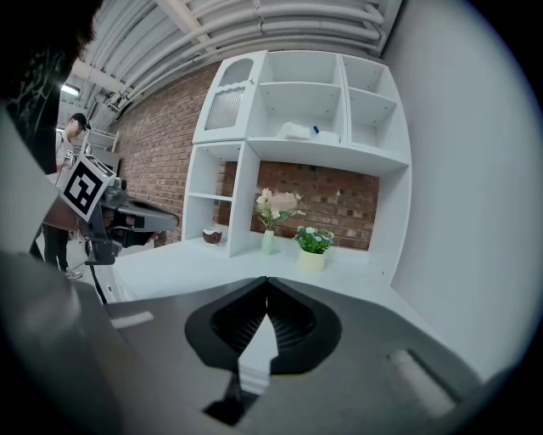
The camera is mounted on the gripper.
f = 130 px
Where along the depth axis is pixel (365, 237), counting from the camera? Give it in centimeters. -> 68.0 centimeters
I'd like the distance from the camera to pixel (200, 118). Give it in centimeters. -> 51.8 centimeters
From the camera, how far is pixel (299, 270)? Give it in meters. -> 0.500 meters
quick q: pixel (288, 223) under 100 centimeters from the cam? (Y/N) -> Y
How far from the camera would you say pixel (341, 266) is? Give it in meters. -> 0.562 meters
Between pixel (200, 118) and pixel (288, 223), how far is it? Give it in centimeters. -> 76.4 centimeters
